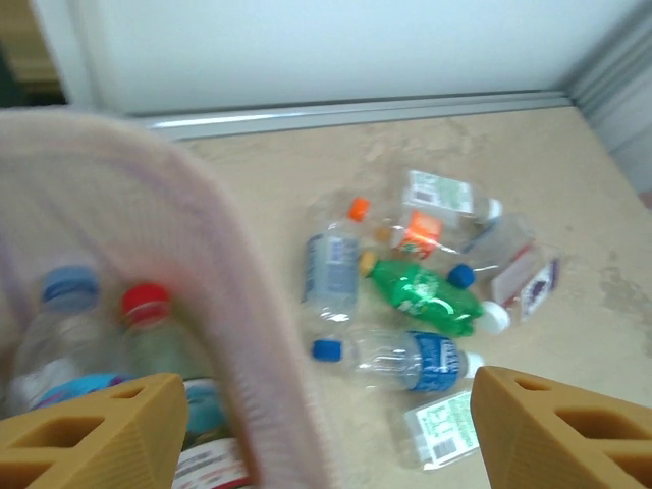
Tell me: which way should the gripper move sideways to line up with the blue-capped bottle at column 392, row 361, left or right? Right
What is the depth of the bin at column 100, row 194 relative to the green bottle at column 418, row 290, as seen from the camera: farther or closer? Closer
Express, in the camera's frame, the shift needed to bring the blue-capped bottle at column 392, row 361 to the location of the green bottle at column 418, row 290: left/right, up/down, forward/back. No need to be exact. Right by 1 in; up by 3 in; forward by 2 in
